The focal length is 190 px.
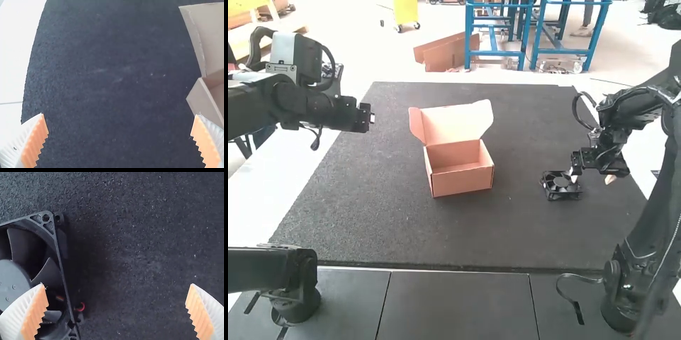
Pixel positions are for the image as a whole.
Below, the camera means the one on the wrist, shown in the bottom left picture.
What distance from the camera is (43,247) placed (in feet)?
0.391

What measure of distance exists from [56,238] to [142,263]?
0.068m

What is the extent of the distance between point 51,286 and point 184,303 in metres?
0.111

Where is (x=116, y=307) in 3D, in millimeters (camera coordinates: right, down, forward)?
(1, 38, 154)

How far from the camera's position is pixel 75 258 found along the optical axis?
0.144 m

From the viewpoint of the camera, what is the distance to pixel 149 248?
0.474 ft

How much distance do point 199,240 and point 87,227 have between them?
9.1 centimetres

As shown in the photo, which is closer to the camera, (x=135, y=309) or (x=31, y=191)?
(x=31, y=191)

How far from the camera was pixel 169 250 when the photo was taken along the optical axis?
14.5 cm

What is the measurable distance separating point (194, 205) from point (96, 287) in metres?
0.103

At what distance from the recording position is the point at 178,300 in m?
0.155

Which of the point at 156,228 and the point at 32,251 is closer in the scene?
the point at 32,251

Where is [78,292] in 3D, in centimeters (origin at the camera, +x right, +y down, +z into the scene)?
(-2.9, 2.6, 15.0)

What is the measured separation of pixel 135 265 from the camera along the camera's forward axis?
0.482 feet

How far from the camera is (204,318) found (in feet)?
0.313

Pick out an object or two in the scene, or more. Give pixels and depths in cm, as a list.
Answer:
- fan [21, 252]: 11.4 cm

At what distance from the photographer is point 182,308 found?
0.157 meters
